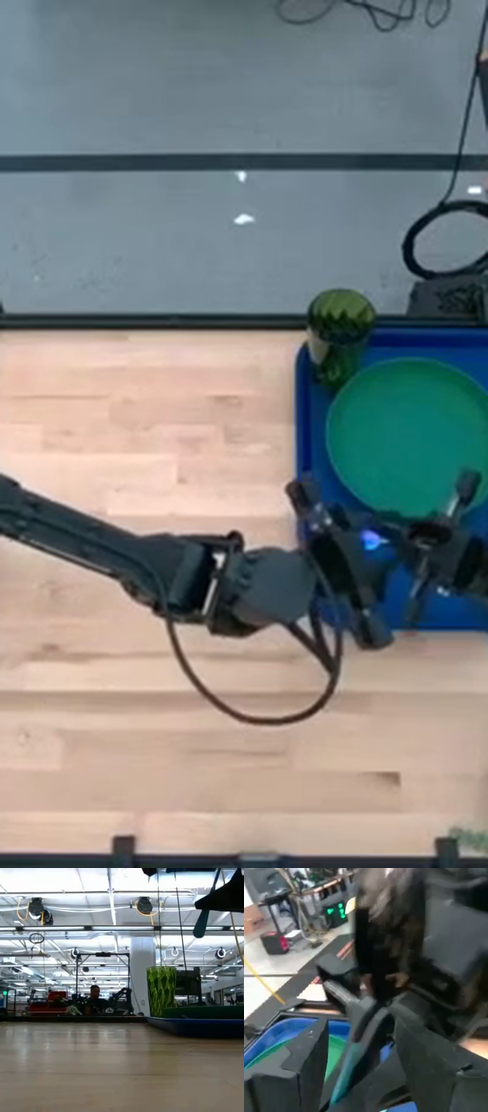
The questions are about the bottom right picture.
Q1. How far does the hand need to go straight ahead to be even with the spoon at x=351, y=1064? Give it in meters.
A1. Close to 0.010 meters.

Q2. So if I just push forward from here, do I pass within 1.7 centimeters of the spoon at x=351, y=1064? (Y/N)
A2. N

